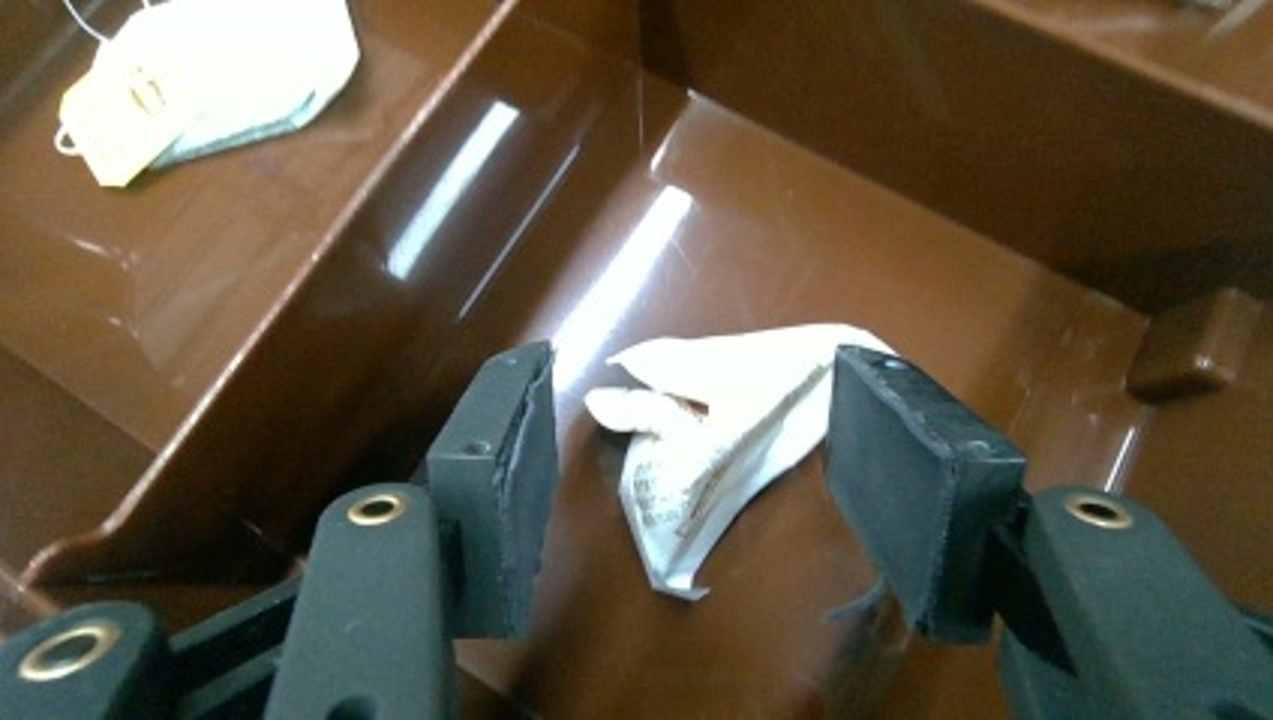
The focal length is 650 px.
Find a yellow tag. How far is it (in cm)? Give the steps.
Pixel: (124, 121)
Endpoints: (80, 153), (157, 82)
Size in the image = √((157 - 80)² + (153 - 82)²) = 105 px
True size ≈ 2.3 cm
Depth = focal length · true size / size in the image = 650 · 2.3 / 105 = 14.2 cm
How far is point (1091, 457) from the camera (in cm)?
12.0
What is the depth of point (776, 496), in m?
0.120
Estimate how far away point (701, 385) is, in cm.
11.3
